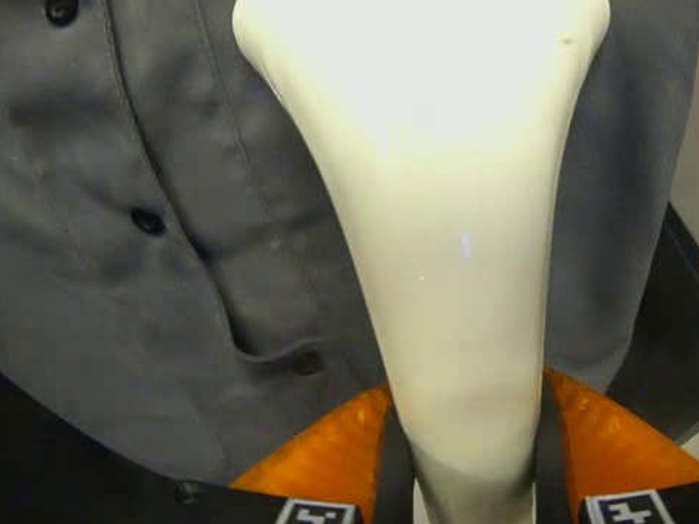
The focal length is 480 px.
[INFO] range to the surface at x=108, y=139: 167mm
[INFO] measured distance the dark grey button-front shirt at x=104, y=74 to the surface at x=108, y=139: 29mm
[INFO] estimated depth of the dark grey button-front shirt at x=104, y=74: 150mm
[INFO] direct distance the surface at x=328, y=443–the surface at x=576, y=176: 161mm
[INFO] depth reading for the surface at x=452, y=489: 116mm
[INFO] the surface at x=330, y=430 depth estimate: 118mm
